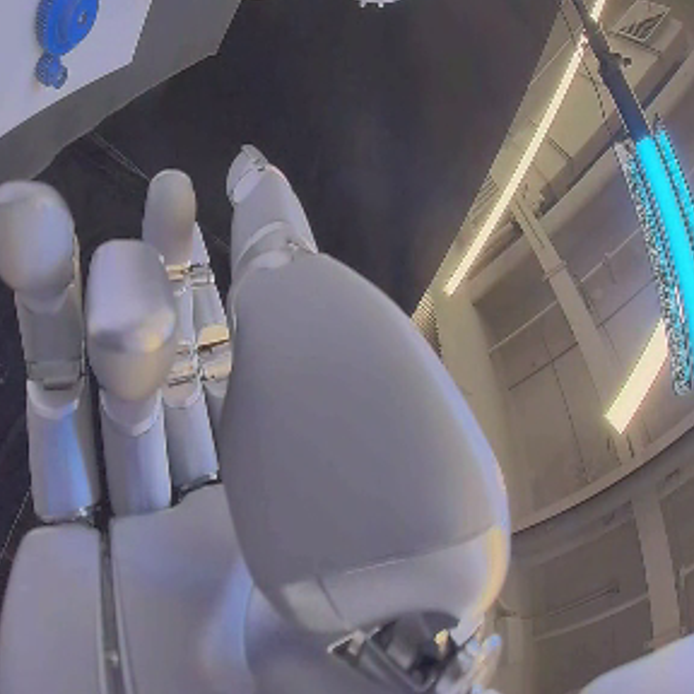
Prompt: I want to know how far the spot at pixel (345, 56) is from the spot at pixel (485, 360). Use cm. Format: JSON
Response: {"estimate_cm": 205.1}

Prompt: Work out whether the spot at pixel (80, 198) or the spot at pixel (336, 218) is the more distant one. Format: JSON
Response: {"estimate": "spot at pixel (336, 218)"}

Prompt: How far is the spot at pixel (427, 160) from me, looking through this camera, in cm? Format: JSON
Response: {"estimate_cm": 103.7}

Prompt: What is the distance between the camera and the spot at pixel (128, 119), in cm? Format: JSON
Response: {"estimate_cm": 66.0}

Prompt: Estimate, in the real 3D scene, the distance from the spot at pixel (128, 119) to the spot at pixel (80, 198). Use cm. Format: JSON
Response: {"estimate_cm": 28.6}

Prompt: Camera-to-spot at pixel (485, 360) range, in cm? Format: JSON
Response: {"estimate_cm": 239.5}

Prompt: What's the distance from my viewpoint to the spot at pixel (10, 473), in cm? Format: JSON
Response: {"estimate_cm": 42.2}

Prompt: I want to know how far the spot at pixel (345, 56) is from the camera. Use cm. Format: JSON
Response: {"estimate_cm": 79.0}

